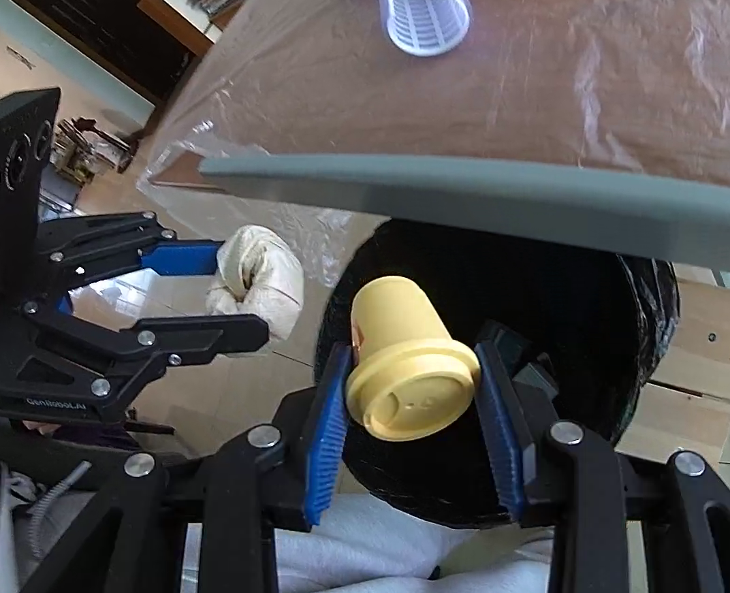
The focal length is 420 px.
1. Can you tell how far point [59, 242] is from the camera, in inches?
6.9
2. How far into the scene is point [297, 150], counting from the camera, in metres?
0.218
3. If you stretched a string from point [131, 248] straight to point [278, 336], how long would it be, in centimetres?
9.5
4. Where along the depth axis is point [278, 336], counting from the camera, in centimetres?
17.4
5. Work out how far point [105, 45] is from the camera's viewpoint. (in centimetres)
234.7
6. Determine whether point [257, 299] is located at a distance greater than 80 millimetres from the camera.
Yes
